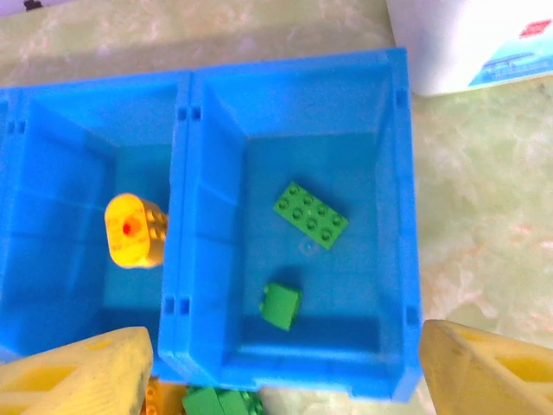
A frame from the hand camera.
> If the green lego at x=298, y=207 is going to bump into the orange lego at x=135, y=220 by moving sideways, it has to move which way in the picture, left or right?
left
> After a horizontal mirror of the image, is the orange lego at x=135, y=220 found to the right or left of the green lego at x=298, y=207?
right
